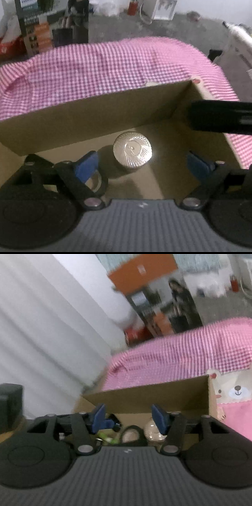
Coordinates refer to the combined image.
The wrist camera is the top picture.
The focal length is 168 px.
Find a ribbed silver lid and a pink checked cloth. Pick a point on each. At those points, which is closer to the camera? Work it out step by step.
Ribbed silver lid: pixel (133, 152), depth ≈ 23.9 cm
Pink checked cloth: pixel (107, 69), depth ≈ 37.5 cm
Compare the depths: 23.9 < 37.5
Answer: ribbed silver lid
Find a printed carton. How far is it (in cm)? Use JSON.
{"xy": [51, 17], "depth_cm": 77.4}
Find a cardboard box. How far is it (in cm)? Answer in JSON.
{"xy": [78, 123], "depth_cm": 22.9}
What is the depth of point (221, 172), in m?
0.084
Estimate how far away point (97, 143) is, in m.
0.282
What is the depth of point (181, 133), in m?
0.321
